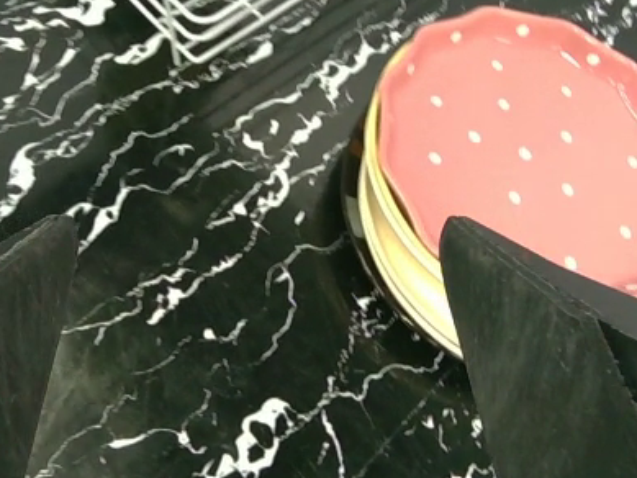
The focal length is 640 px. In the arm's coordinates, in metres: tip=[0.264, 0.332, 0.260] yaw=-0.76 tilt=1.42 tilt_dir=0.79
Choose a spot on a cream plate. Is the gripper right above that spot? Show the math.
Cream plate: pixel (408, 261)
Going straight down, the gripper lands at: (210, 410)
Error right in the image ≈ 0.102 m
Error up in the image ≈ 0.067 m
Image right, in the arm's axes = (cos(yaw), sin(yaw)) = (cos(-0.76), sin(-0.76)) = (0.725, -0.689)
Image up, in the arm's axes = (-sin(yaw), cos(yaw)) = (0.689, 0.725)
Move = error right · image right + error up · image up = 0.102 · (0.725, -0.689) + 0.067 · (0.689, 0.725) = (0.120, -0.022) m
Target = tip + move = (0.264, 0.332) + (0.120, -0.022) = (0.384, 0.310) m
Length of the move = √(0.120² + (-0.022)²) = 0.122 m
Lined up (within 0.02 m)? 0.122 ≥ 0.02, so no
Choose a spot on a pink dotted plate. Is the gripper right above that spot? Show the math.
Pink dotted plate: pixel (537, 143)
Going straight down, the gripper lands at: (210, 410)
Error right in the image ≈ 0.187 m
Error up in the image ≈ 0.140 m
Image right, in the arm's axes = (cos(yaw), sin(yaw)) = (cos(-0.76), sin(-0.76)) = (0.725, -0.689)
Image up, in the arm's axes = (-sin(yaw), cos(yaw)) = (0.689, 0.725)
Move = error right · image right + error up · image up = 0.187 · (0.725, -0.689) + 0.140 · (0.689, 0.725) = (0.232, -0.027) m
Target = tip + move = (0.264, 0.332) + (0.232, -0.027) = (0.496, 0.305) m
Length of the move = √(0.232² + (-0.027)²) = 0.234 m
Lined up (within 0.02 m)? 0.234 ≥ 0.02, so no
